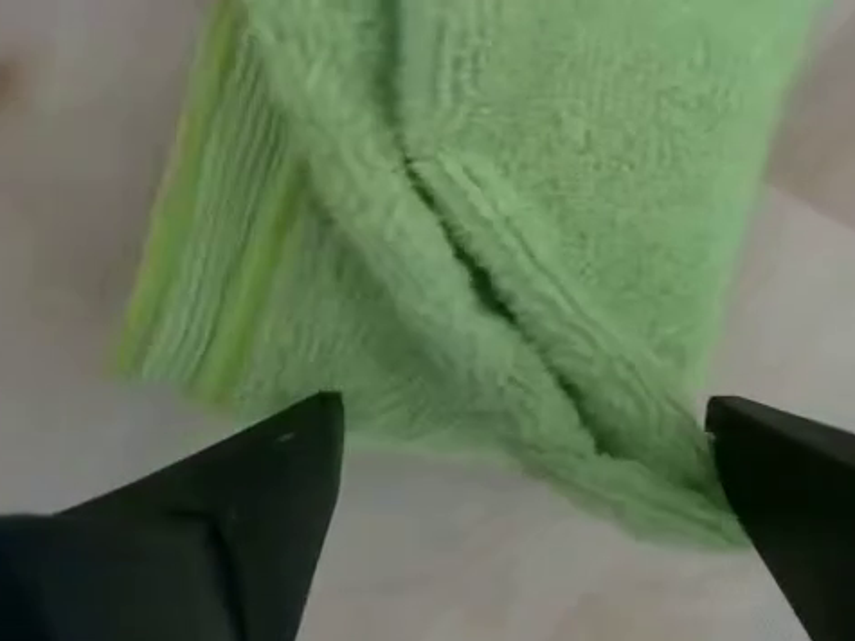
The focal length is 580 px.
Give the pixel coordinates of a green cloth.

(481, 234)

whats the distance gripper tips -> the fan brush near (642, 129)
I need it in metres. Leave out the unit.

not visible

